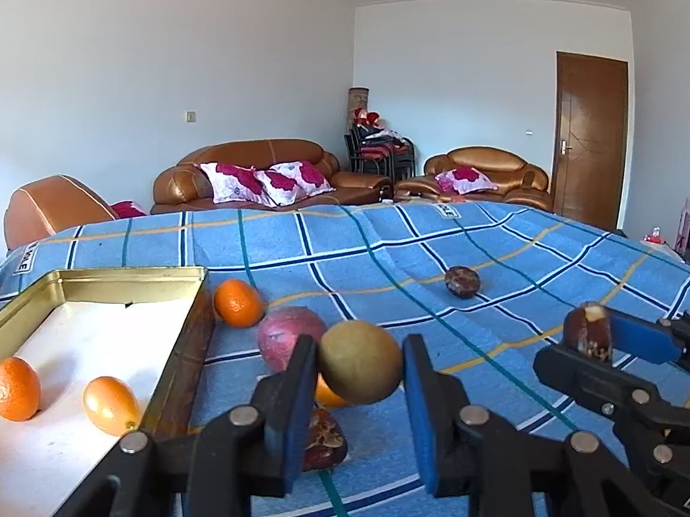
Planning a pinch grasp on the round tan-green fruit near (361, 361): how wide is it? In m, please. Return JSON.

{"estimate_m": 0.026}

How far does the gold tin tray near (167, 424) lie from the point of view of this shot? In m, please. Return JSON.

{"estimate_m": 0.163}

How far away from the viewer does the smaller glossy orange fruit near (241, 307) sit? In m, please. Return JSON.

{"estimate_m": 0.313}

